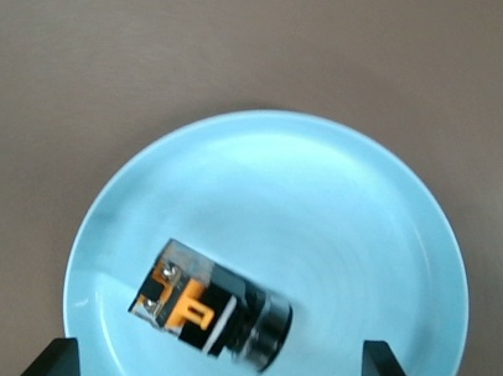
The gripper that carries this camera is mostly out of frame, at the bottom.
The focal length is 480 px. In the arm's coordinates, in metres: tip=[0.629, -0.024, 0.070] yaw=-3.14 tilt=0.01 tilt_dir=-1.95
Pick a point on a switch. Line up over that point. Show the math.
Switch: pixel (211, 309)
Where the gripper would land: (225, 324)
Gap right in the picture ≈ -0.007 m
Gap up in the picture ≈ 0.006 m
Picture right, in the arm's axes = (cos(yaw), sin(yaw)) = (cos(-3.14), sin(-3.14)) = (-1.000, -0.002)
Picture up, in the arm's axes = (-sin(yaw), cos(yaw)) = (0.002, -1.000)
Move = gap right * picture right + gap up * picture up = -0.007 * (-1.000, -0.002) + 0.006 * (0.002, -1.000) = (0.007, -0.006) m
Goal = tip + move = (0.629, -0.024) + (0.007, -0.006) = (0.636, -0.030) m
Distance to move = sqrt(0.007^2 + (-0.006)^2) = 0.009 m
Lined up already (within 0.02 m)? 0.009 < 0.02, so yes
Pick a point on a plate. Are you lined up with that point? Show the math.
Plate: pixel (346, 204)
Where the gripper would land: (225, 324)
Gap right in the picture ≈ 0.056 m
Gap up in the picture ≈ 0.046 m
Picture right, in the arm's axes = (cos(yaw), sin(yaw)) = (cos(-3.14), sin(-3.14)) = (-1.000, -0.002)
Picture up, in the arm's axes = (-sin(yaw), cos(yaw)) = (0.002, -1.000)
Move = gap right * picture right + gap up * picture up = 0.056 * (-1.000, -0.002) + 0.046 * (0.002, -1.000) = (-0.056, -0.046) m
Goal = tip + move = (0.629, -0.024) + (-0.056, -0.046) = (0.573, -0.070) m
Distance to move = sqrt((-0.056)^2 + (-0.046)^2) = 0.072 m
Lined up (within 0.02 m)? 0.072 >= 0.02, so no
